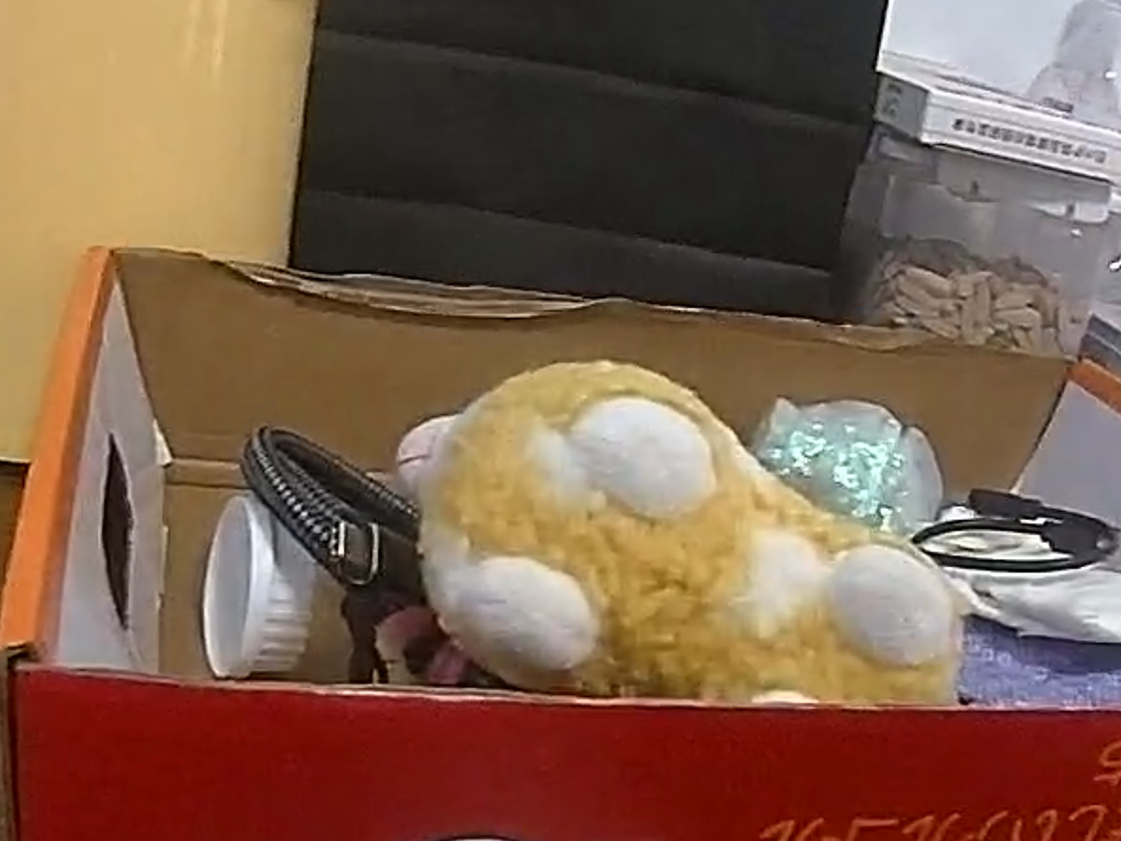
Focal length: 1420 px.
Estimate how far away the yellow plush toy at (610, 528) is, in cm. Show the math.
Real span ~ 8.5 cm
Endpoints: (423, 519), (904, 544)
Span in pixels = sqrt((904 - 423)**2 + (544 - 519)**2) = 482 px
Distance = focal length * real span / span in pixels = 1420 * 8.5 / 482 = 25.0 cm
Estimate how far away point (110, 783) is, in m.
0.196
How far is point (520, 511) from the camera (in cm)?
23.4
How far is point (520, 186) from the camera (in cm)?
54.2
